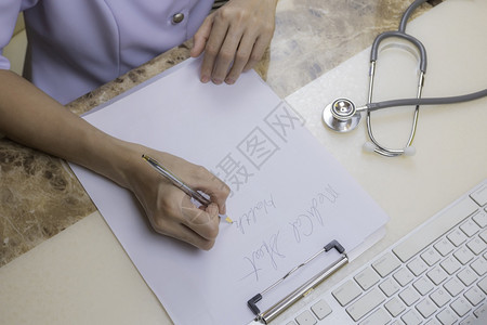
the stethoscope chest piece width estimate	4.4 cm.
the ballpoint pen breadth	0.8 cm.
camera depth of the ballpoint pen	75.3 cm.
